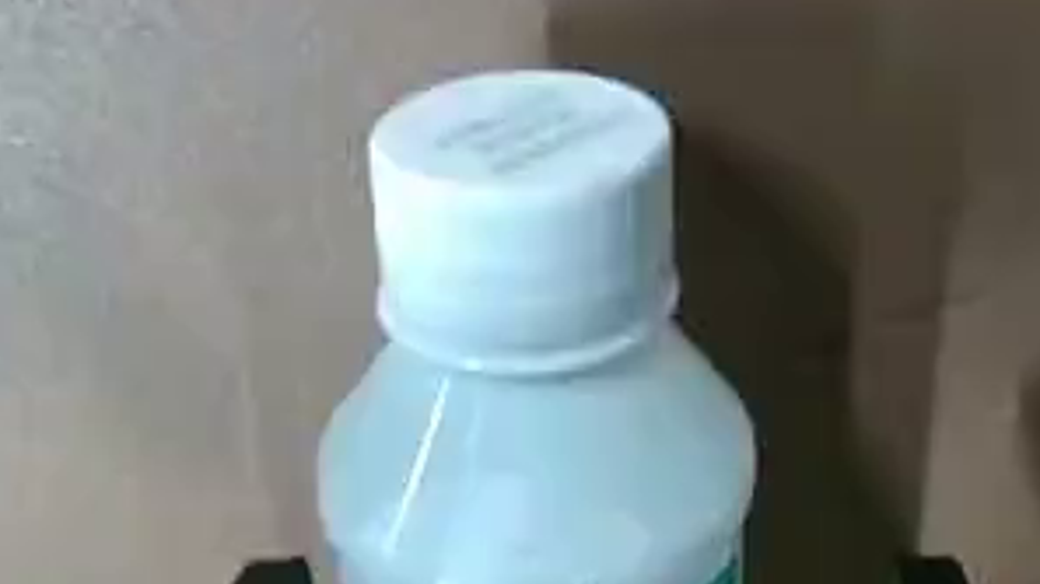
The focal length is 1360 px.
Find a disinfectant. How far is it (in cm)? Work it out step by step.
Pixel: (537, 578)
Edges: (320, 514), (747, 514)
Size in the image = 747 - 320 = 427 px
Physical size ≈ 4.3 cm
Depth = focal length * physical size / size in the image = 1360 * 4.3 / 427 = 13.7 cm
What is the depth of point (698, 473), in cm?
13.5
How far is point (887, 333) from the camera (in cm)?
16.3
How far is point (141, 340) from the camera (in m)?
0.171
